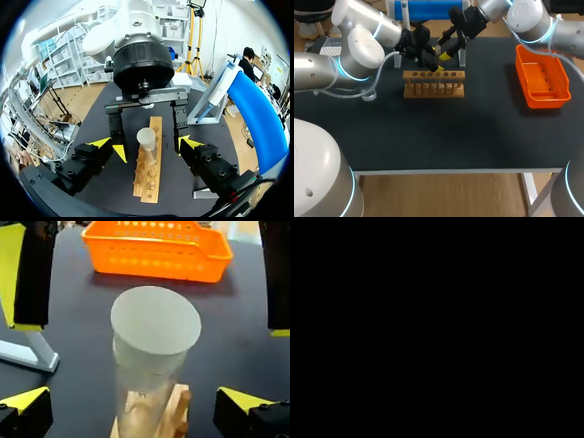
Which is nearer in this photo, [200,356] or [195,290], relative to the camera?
[200,356]

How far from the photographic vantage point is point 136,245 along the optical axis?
388mm

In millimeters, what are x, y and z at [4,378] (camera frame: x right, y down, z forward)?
(-196, 75, 272)

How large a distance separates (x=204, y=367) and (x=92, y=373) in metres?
0.152

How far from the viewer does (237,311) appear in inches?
15.15

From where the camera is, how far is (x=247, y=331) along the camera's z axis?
13.90 inches

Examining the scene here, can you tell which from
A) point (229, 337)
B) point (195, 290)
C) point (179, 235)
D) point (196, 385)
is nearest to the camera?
point (196, 385)

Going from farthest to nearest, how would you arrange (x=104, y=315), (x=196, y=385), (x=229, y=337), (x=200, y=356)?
(x=104, y=315), (x=229, y=337), (x=200, y=356), (x=196, y=385)

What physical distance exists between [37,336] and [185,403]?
0.188m

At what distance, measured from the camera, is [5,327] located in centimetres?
34.0

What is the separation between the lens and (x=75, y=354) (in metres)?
0.313

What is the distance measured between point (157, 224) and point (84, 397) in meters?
0.412

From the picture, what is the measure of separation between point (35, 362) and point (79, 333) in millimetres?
85

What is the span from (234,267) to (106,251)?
0.982 ft

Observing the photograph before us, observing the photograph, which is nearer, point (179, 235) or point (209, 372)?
point (209, 372)

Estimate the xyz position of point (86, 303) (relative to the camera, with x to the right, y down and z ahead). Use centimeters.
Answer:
(-10.3, -4.5, 39.0)

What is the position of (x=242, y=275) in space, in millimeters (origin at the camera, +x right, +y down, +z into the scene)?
(223, -118, 471)

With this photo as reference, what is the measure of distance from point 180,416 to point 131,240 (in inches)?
11.93

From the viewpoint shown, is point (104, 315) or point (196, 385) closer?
point (196, 385)

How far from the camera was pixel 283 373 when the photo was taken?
293mm

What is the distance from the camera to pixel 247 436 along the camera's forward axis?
68 millimetres

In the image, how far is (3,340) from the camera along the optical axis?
319 millimetres

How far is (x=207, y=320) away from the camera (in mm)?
368
